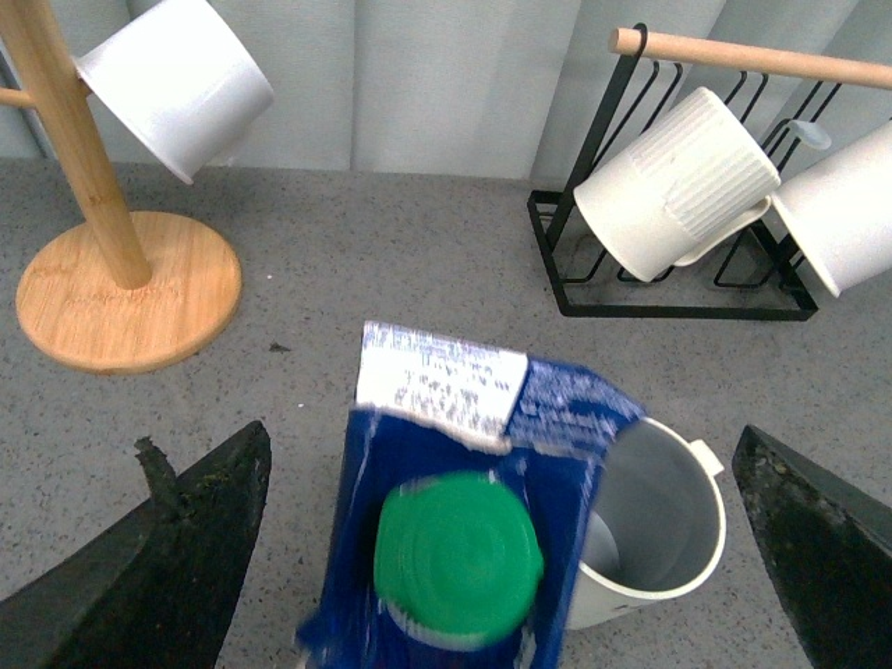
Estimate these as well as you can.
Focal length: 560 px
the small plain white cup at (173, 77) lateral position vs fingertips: 13.5 cm to the left
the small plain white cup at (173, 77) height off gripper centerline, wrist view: 4.6 cm up
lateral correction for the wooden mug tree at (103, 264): 23.1 cm to the left
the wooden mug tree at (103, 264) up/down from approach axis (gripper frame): 6.7 cm down
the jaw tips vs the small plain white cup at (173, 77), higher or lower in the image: lower
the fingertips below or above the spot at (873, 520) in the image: above
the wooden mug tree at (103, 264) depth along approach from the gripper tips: 25.7 cm
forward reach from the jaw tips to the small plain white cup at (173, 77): 20.3 cm
